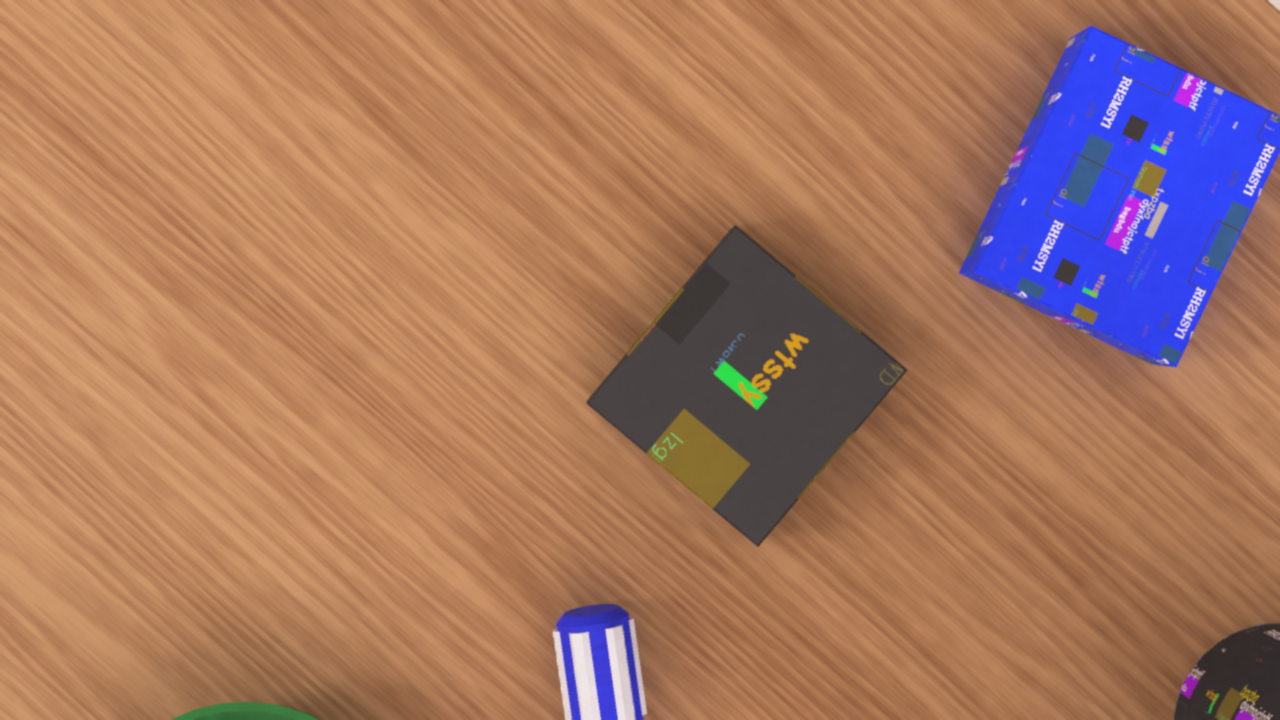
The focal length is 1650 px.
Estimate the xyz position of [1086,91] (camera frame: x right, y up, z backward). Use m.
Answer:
(0.150, 0.090, -0.554)

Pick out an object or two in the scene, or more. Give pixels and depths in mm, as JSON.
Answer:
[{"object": "box", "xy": [746, 386], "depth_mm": 560}]

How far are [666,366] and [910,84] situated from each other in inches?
5.26

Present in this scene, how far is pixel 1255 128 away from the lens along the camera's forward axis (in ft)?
1.820

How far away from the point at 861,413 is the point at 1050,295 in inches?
2.95

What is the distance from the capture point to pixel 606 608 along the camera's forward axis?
1.884 feet

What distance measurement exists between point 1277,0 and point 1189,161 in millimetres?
776

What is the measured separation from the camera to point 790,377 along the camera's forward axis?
0.560m

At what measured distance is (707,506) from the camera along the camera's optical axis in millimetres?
588

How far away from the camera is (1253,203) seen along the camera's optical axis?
556 millimetres

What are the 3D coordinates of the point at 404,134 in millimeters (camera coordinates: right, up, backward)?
(-83, 80, -583)

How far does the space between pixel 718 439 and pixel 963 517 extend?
9.7cm

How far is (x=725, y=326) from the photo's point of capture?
0.559 meters

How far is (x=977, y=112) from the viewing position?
58.3 centimetres

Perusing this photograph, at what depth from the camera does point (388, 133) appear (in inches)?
22.96
